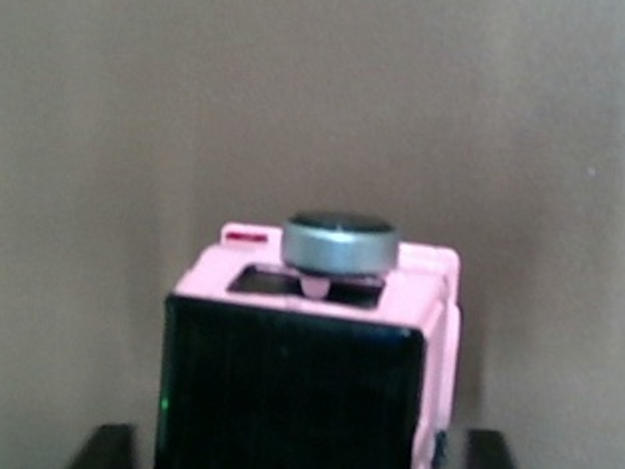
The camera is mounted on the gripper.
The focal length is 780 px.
(1) Compare pixel x=376, y=212 with pixel x=408, y=316: which one is closer to the camera?
Solution: Pixel x=408, y=316.
(2) In this image, is pixel x=366, y=198 over 30 centimetres away from the camera? Reply YES or NO.
Solution: NO.
(3) How far away does pixel x=524, y=396 sit from the point where this was shot?
Solution: 14.2 centimetres.
(4) Distance of pixel x=40, y=274 from the lens?
Solution: 15.7 centimetres.
(5) Give the depth of pixel x=598, y=108 relative to the camera.
Solution: 13.1 centimetres.
(6) Taking 6.6 centimetres as the threshold, is pixel x=420, y=178 beyond it from the camera? Reply YES or NO.
Solution: YES.
